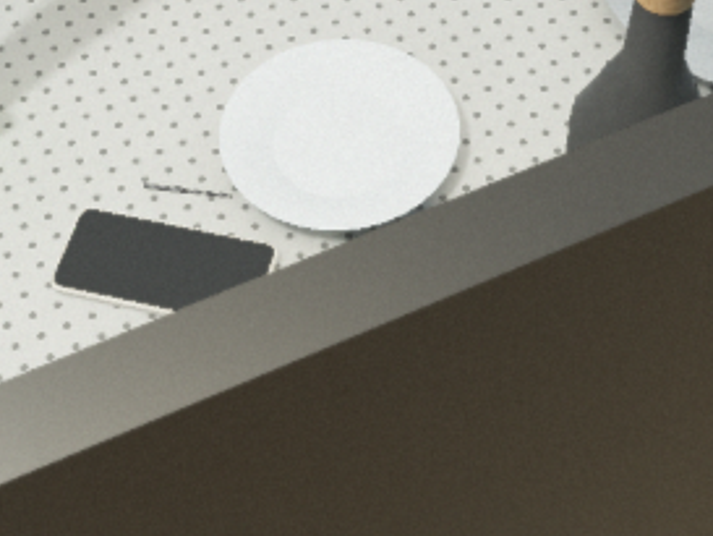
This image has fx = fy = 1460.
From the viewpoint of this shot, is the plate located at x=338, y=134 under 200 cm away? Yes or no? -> yes
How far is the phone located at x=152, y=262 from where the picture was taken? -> It's roughly 98.0 cm from the lens.
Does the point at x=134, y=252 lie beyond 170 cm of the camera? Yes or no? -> no
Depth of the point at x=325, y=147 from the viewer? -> Roughly 103.3 cm from the viewpoint.
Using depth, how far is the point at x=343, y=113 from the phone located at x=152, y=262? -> Estimated: 17.8 cm.
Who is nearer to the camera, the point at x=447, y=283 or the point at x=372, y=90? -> The point at x=447, y=283 is closer.
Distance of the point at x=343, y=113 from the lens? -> Close to 104.9 cm.
